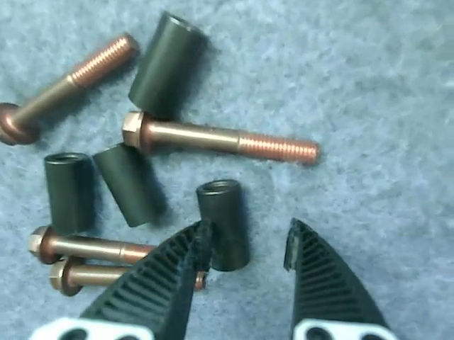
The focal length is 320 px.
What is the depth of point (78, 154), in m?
0.15
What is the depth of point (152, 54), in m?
0.11
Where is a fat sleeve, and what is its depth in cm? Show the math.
Location: (167, 64)
Opposite edges: (147, 112), (187, 22)
Size in the image = sqrt((187 - 147)^2 + (112 - 22)^2) = 98 px
Actual size: about 3.4 cm
Distance from the camera = focal length * actual size / size in the image = 320 * 3.4 / 98 = 11.1 cm
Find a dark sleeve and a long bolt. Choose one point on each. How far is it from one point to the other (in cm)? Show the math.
Dark sleeve: at (223, 225), depth: about 12.5 cm
Long bolt: at (220, 139), depth: about 12.1 cm
Difference across the image: about 3.4 cm
Depth difference = 12.5 - 12.1 = 0.4 cm
Straight-line distance = sqrt(difference across the image^2 + depth difference^2) = sqrt(3.4^2 + 0.4^2) = 3.4 cm
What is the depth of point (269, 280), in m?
0.14
